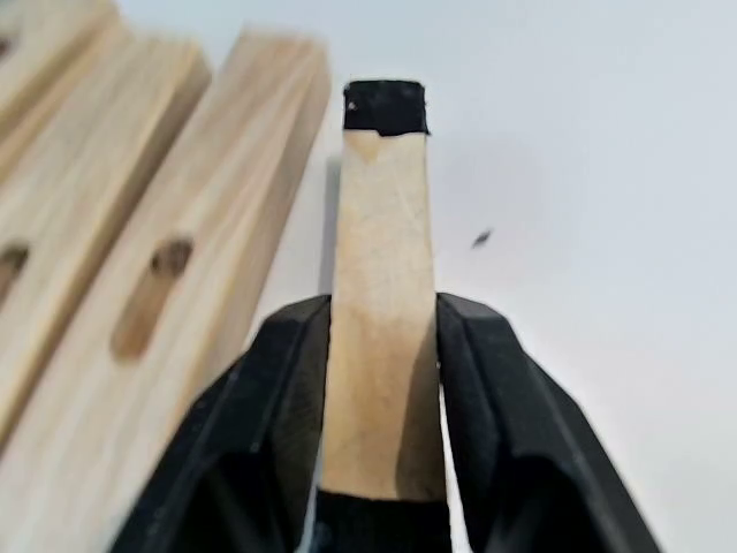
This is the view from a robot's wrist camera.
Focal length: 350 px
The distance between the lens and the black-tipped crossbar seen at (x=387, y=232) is 10 centimetres.
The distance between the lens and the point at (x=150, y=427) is 9 centimetres.
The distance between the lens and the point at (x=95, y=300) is 10 centimetres.
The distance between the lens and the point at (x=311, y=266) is 13 centimetres.
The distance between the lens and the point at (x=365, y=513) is 7 centimetres.
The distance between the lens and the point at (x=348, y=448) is 8 centimetres.
